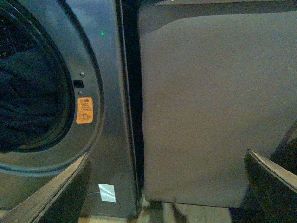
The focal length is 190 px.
Q: Kindly provide the distance between pixel x=188, y=68 and the washing machine at x=109, y=69. Round it. Tell me briefly.
A: Roughly 6 inches.
Q: What depth would a depth sensor at the camera report for the washing machine at x=109, y=69? Round it. Tell me briefly.
A: Depth: 13 inches.
Q: Let me know whether pixel x=130, y=8 is farther from the camera than 6 inches. Yes or no?
A: Yes
Q: camera to pixel x=151, y=179 distance pls
Round it. Tell me briefly.
A: 20 inches or so.
Q: Pixel x=192, y=212 is how far from pixel x=169, y=71? Round it. Tell me briefly.
A: Around 18 inches, point to point.
Q: Pixel x=100, y=183 and pixel x=141, y=27: which is further from the camera? Answer in a sentence.
A: It's pixel x=100, y=183.
Q: Looking at this photo, what's the depth of pixel x=192, y=212? Round it. Tell me briefly.
A: Roughly 23 inches.
